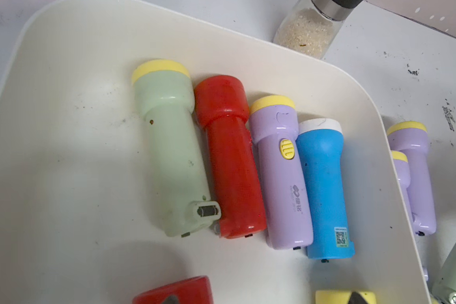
Q1. Swinging the camera to the left, is the cream storage tray at (69, 167) lost from view later or earlier than the middle of the current shot?
A1. later

Q2. To separate the row-end green flashlight from the gripper, is it good advice to move the row-end green flashlight toward the camera image's right?
A2. no

Q3. Which direction, right or left, would you tug the cream storage tray at (69, 167) to get it nearer the middle of the image?
A3. right

